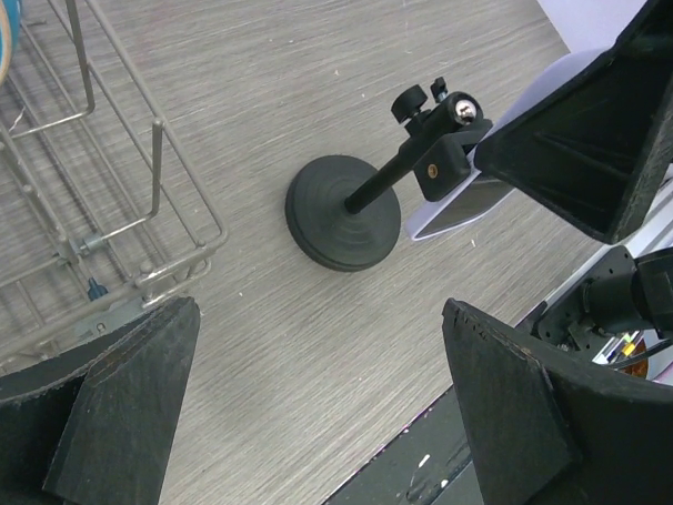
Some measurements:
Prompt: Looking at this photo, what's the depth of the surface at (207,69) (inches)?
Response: 15.6 inches.

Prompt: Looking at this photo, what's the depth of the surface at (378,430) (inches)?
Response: 14.4 inches.

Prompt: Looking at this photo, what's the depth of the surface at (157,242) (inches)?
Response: 12.4 inches.

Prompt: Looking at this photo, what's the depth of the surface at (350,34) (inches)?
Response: 18.7 inches.

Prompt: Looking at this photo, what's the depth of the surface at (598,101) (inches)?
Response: 6.0 inches.

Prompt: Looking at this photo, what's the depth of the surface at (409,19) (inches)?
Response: 20.4 inches.

